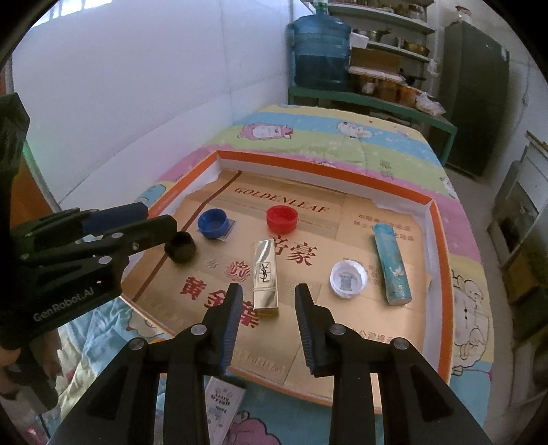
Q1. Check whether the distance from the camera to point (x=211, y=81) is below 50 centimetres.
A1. Yes.

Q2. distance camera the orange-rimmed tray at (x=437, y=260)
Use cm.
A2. 15.6 centimetres.

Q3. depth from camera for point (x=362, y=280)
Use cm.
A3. 15.3 centimetres.

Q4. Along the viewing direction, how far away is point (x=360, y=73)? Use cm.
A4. 67.6 centimetres.

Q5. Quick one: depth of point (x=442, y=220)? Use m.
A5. 0.215 metres.

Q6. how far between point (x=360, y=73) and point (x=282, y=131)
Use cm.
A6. 69.2 centimetres.

